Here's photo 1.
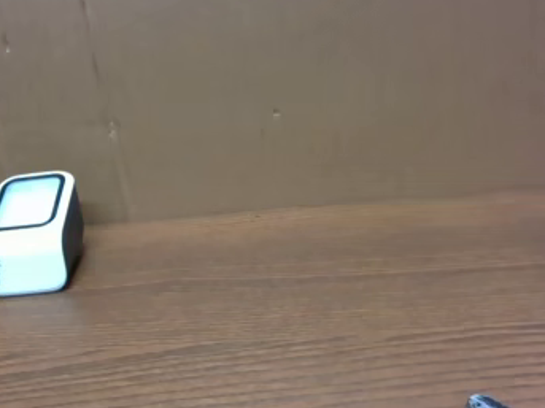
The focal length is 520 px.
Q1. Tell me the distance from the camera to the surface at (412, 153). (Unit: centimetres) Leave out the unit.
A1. 62.0

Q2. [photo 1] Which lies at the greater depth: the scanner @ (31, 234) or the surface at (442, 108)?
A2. surface at (442, 108)

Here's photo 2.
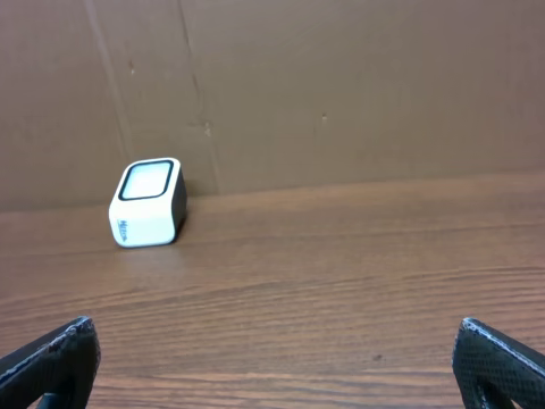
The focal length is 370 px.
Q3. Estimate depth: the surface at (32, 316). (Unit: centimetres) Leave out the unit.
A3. 41.1

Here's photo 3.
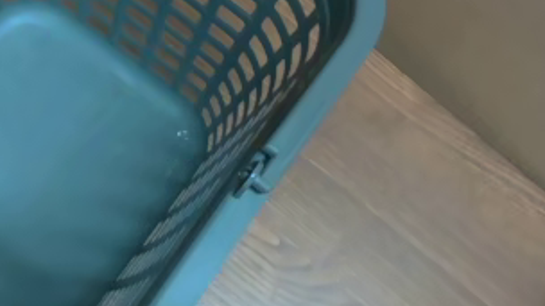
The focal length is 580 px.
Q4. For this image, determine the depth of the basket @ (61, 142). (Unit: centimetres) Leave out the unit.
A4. 50.5

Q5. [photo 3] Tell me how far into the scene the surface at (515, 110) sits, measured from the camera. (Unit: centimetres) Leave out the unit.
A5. 65.2

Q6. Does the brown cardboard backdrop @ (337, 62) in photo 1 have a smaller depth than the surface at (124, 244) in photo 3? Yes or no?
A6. No

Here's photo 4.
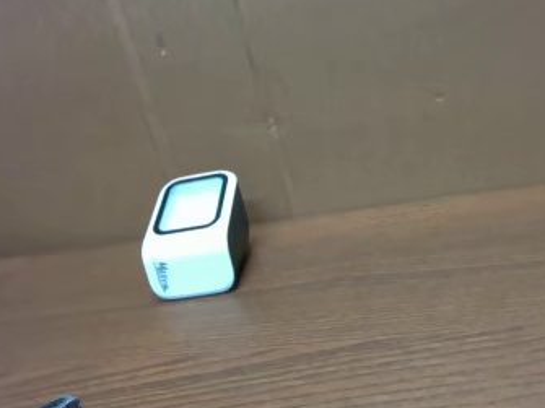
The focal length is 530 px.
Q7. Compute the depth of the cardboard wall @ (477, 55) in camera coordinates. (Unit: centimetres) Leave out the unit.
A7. 54.5

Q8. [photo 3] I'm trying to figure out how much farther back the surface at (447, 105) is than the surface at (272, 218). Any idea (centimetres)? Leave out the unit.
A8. 11.8

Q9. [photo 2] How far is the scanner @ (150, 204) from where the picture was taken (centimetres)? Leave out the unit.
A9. 50.0

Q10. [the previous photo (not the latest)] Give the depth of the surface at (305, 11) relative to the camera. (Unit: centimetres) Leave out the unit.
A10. 38.8

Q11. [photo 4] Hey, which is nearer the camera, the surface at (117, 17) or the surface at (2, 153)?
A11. surface at (117, 17)

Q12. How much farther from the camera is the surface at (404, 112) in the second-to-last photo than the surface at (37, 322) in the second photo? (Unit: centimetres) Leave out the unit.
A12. 27.4

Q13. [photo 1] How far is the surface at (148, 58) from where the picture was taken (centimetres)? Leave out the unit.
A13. 56.9

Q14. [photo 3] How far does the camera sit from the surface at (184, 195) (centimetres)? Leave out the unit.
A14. 47.5

